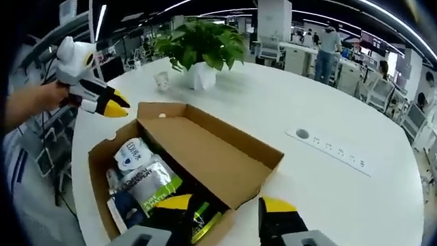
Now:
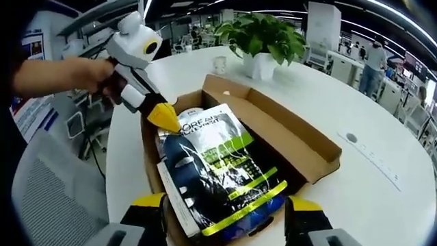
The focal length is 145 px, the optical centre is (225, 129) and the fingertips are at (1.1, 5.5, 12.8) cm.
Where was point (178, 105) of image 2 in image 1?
[117, 140]
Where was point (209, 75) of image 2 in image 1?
[142, 103]
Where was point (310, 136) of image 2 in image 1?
[249, 145]
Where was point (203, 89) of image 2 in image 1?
[137, 118]
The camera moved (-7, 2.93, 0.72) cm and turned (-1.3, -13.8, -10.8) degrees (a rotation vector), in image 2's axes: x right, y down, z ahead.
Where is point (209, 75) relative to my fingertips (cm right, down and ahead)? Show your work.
In image 1: (142, 103)
Lens distortion: too large to triangulate
Depth by eye ≈ 32.1 cm
Right of the camera ≈ -3.7 cm
Down from the camera ≈ -12.6 cm
Offset = (right, down, depth) − fingertips = (-3.7, -12.6, 32.1) − (1.1, 5.5, 12.8) = (-4.8, -18.1, 19.3) cm
Between the fingers? no
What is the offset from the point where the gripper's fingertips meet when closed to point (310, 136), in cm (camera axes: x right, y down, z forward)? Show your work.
In image 1: (249, 145)
Lens distortion: too large to triangulate
Depth by eye ≈ 27.3 cm
Right of the camera ≈ 18.3 cm
Down from the camera ≈ 1.4 cm
Offset = (right, down, depth) − fingertips = (18.3, 1.4, 27.3) − (1.1, 5.5, 12.8) = (17.2, -4.1, 14.5) cm
Between the fingers? no
